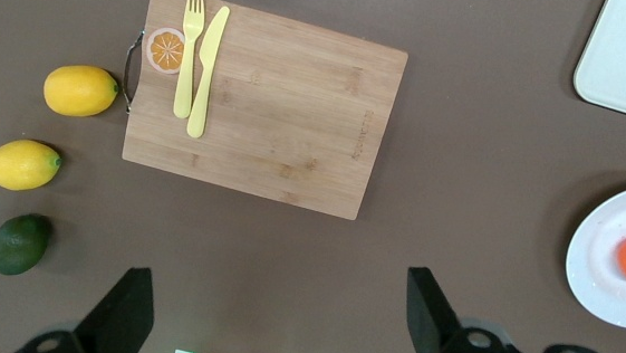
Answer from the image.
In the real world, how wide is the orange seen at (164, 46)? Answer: Approximately 1.9 in.
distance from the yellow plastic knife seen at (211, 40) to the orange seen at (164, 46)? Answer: Approximately 2.4 in.
